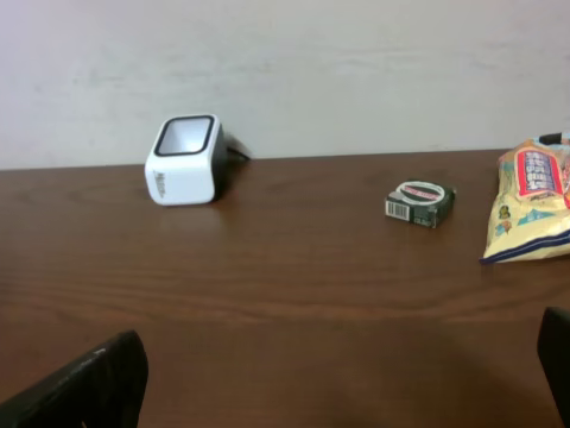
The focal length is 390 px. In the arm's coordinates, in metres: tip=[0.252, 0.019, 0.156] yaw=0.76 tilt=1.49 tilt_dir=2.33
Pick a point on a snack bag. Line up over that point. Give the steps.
Snack bag: pixel (562, 213)
Spot straight below the gripper: below the image
Gap right in the image ≈ 0.205 m
Gap up in the image ≈ 0.239 m
Image right, in the arm's axes = (cos(yaw), sin(yaw)) = (cos(0.76), sin(0.76)) = (0.725, 0.689)
Image up, in the arm's axes = (-sin(yaw), cos(yaw)) = (-0.689, 0.725)
Move = gap right · image right + gap up · image up = 0.205 · (0.725, 0.689) + 0.239 · (-0.689, 0.725) = (-0.016, 0.315) m
Goal = tip + move = (0.252, 0.019) + (-0.016, 0.315) = (0.236, 0.334) m
Distance to move = √((-0.016)² + 0.315²) = 0.315 m
Lined up to begin with (within 0.02 m)? 0.315 ≥ 0.02, so no
